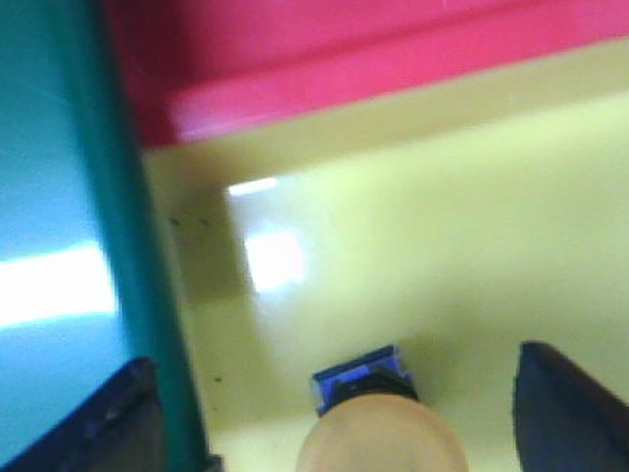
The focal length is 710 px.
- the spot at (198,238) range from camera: 23.3 centimeters
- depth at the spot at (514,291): 23.0 centimeters
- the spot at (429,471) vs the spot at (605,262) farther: the spot at (605,262)
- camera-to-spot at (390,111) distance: 21.0 centimeters
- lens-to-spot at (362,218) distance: 23.1 centimeters
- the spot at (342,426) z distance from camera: 16.1 centimeters
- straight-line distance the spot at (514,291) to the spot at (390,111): 7.2 centimeters
